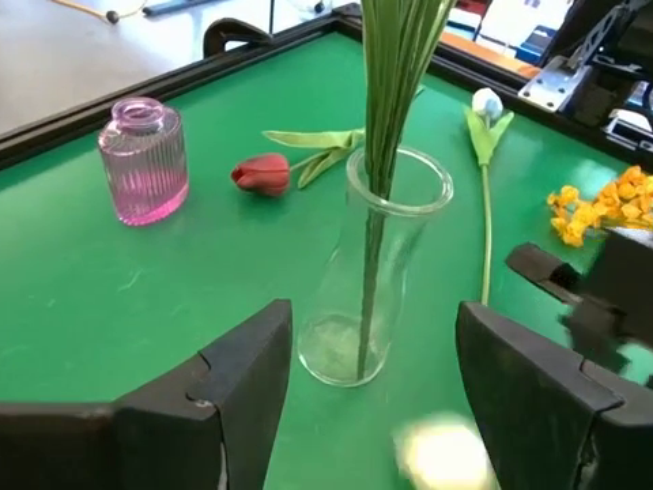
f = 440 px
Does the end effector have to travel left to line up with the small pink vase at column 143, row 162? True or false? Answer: true
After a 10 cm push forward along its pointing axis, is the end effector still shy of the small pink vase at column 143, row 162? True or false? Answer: true
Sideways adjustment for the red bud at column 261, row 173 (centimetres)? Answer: About 6.3 cm to the left.
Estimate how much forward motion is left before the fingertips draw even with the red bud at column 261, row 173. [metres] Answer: About 0.259 m along the axis.
